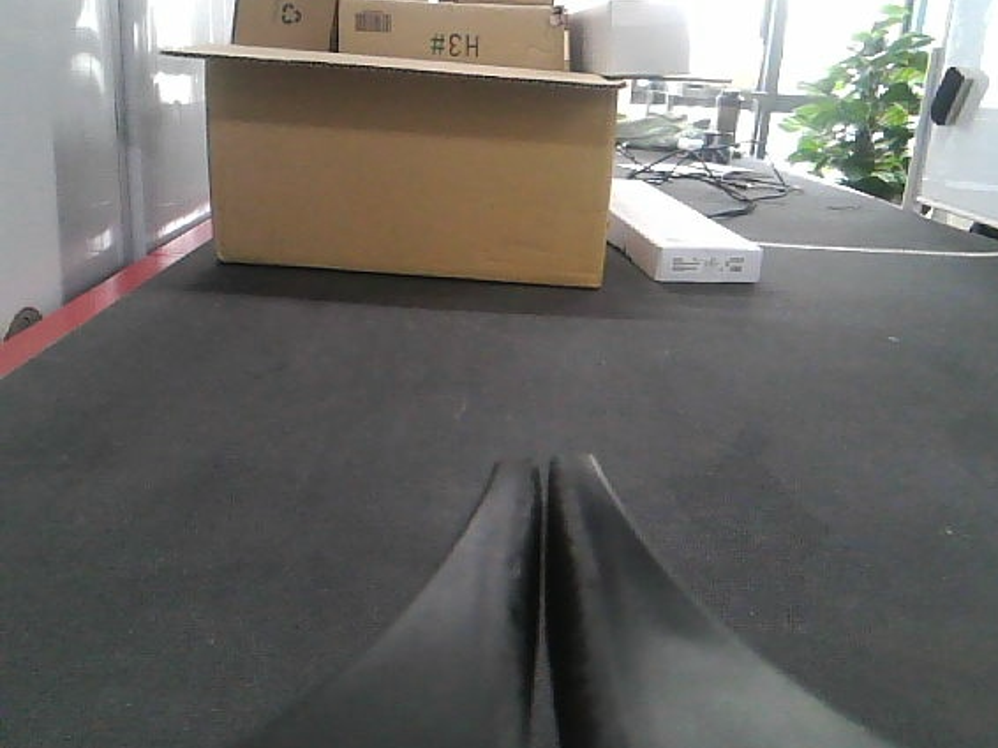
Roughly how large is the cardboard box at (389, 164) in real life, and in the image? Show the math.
Real size ~ 43.5 cm
Edge pixels: (210, 152), (609, 180)
Apparent size = sqrt((609 - 210)**2 + (180 - 152)**2) = 400 px
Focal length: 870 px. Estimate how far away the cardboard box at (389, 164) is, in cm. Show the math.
Distance from the camera = focal length * real size / apparent size = 870 * 43.5 / 400 = 94.6 cm
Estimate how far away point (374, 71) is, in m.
0.910
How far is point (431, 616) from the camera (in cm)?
7.7
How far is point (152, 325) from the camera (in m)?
0.776
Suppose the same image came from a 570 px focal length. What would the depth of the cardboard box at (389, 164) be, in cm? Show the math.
Distance from the camera = focal length * real size / apparent size = 570 * 43.5 / 400 = 62.0 cm
